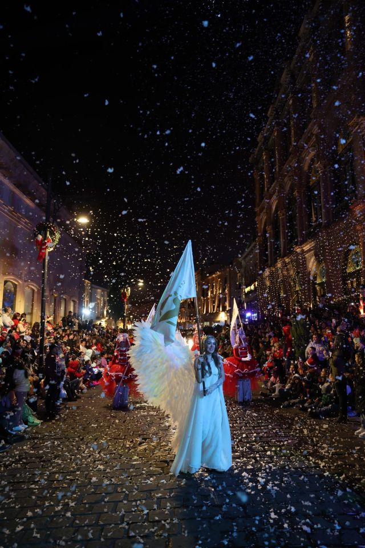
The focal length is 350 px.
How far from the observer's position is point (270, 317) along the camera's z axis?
24844 millimetres

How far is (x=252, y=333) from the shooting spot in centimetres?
2158

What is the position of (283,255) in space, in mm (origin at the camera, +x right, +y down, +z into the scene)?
(9377, -1727, 32312)

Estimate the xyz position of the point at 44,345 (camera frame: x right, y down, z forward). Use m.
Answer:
(-5.23, 2.68, 13.11)

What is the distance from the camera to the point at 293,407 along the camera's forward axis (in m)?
9.98

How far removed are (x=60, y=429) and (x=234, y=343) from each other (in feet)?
20.5

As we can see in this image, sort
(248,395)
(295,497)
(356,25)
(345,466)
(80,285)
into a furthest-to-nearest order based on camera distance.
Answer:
(80,285), (356,25), (248,395), (345,466), (295,497)

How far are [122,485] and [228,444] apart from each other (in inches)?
68.1

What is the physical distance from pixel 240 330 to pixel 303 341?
365 centimetres

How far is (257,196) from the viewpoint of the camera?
42.7 metres

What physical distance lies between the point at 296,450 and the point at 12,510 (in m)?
4.59

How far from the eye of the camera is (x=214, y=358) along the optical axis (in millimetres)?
5770

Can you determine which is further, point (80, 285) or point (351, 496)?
point (80, 285)

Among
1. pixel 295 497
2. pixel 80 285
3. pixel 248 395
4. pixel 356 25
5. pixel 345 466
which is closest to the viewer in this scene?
pixel 295 497

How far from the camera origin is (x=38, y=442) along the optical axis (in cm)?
700

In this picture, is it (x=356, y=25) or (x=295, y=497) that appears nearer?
(x=295, y=497)

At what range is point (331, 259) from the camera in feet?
69.7

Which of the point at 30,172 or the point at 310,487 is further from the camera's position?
the point at 30,172

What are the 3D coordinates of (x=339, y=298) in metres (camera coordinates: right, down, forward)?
(9.07, 1.40, 20.09)

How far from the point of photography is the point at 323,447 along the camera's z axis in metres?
6.42

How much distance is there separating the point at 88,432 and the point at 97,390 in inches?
276

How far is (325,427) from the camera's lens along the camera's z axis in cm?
786

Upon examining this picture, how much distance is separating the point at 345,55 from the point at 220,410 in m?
23.0
